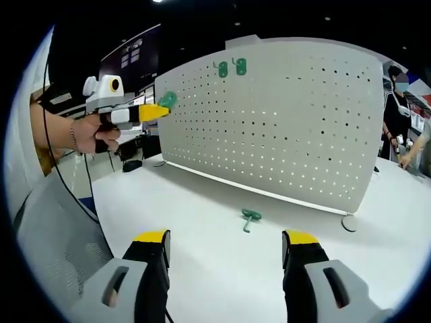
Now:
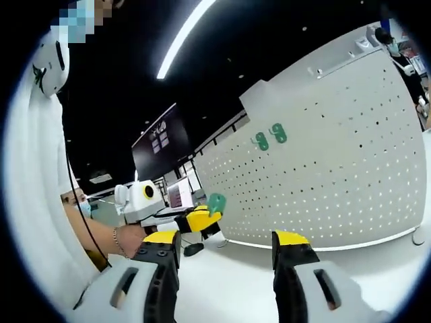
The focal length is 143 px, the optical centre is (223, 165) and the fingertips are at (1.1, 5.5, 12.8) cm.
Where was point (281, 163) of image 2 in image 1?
[233, 92]
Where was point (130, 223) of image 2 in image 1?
[90, 113]
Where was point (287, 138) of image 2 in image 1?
[246, 72]
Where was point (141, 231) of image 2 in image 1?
[97, 119]
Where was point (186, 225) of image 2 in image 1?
[137, 114]
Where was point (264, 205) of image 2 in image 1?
[206, 129]
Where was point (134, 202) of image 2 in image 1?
[99, 91]
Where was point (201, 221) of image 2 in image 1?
[149, 112]
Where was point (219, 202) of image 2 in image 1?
[170, 100]
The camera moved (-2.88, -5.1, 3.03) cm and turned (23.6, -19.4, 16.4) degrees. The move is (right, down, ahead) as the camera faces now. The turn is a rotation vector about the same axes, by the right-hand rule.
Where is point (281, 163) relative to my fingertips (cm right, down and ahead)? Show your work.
Same point in image 1: (233, 92)
Lens distortion: too large to triangulate
Depth ≈ 30.3 cm
Right of the camera ≈ 12.9 cm
Down from the camera ≈ -0.5 cm
From the fingertips = (right, down, depth) - fingertips = (12.9, -0.5, 30.3) - (1.1, 5.5, 12.8) = (11.8, -6.0, 17.5) cm
Is that point where the fingertips would close? no
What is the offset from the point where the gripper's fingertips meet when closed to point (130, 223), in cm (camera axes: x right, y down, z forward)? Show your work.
Same point in image 1: (90, 113)
Lens distortion: too large to triangulate
Depth ≈ 19.9 cm
Right of the camera ≈ -16.5 cm
Down from the camera ≈ 10.3 cm
From the fingertips = (right, down, depth) - fingertips = (-16.5, 10.3, 19.9) - (1.1, 5.5, 12.8) = (-17.6, 4.8, 7.1) cm
Is that point where the fingertips would close? no
